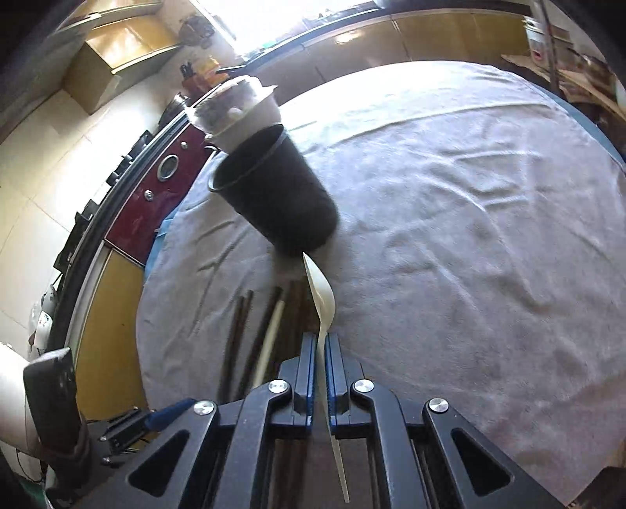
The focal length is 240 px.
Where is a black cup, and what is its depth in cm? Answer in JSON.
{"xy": [266, 179], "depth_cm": 16.0}
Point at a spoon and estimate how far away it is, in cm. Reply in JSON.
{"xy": [320, 287], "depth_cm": 13.0}
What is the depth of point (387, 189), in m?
0.220
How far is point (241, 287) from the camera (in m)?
0.252
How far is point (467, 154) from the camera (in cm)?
19.2
